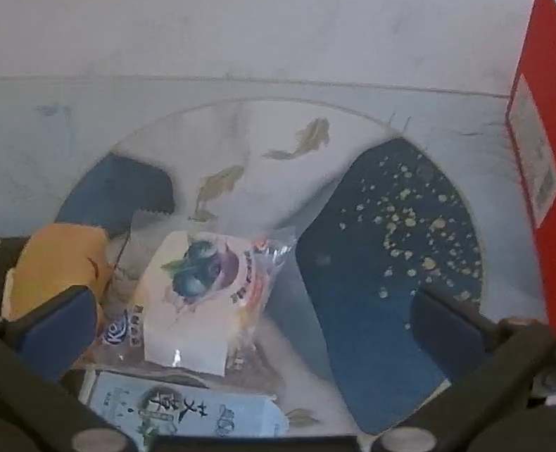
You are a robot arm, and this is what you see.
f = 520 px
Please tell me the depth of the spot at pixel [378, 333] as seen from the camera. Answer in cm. Approximately 24.9 centimeters.
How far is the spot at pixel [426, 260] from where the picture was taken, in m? Approximately 0.275 meters.
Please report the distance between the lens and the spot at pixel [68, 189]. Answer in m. Approximately 0.313 meters.
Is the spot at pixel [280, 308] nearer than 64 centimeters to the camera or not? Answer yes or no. Yes.
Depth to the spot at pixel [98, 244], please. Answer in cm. Approximately 24.1 centimeters.
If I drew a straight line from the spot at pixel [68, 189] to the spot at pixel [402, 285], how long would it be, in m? Approximately 0.209 meters.
